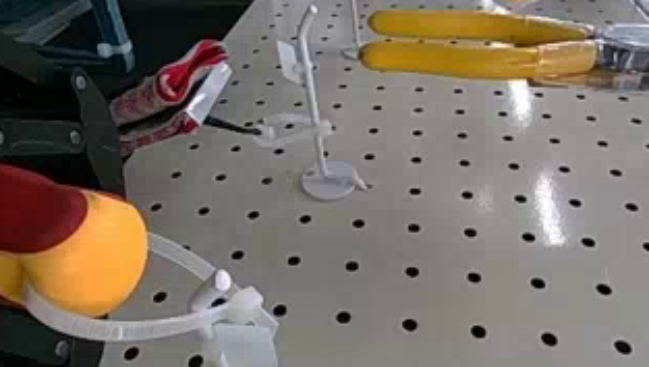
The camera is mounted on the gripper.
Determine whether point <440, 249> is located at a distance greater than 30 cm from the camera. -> No
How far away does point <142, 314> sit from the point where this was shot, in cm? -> 20.2 cm
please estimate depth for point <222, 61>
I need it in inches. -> 10.2 in
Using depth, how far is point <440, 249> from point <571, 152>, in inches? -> 4.7 in
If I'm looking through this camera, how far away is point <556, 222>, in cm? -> 23.1 cm
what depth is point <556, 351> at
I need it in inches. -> 7.0 in
